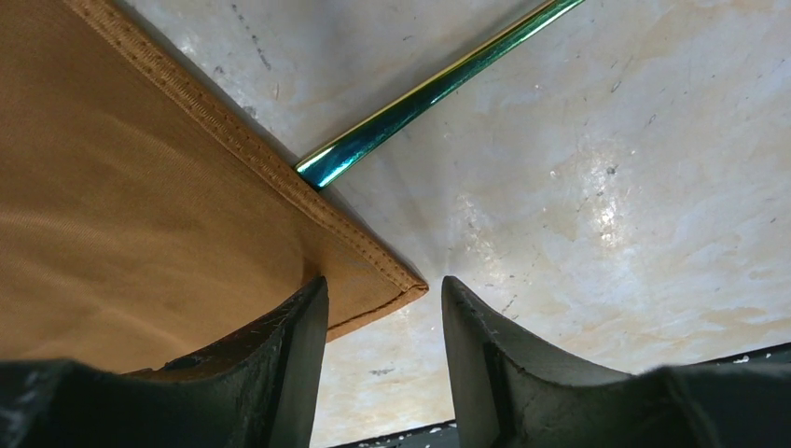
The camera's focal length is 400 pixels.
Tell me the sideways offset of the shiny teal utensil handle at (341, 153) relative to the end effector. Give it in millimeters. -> 11 millimeters to the left
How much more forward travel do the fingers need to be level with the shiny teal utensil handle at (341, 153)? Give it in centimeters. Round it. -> 1 centimeter
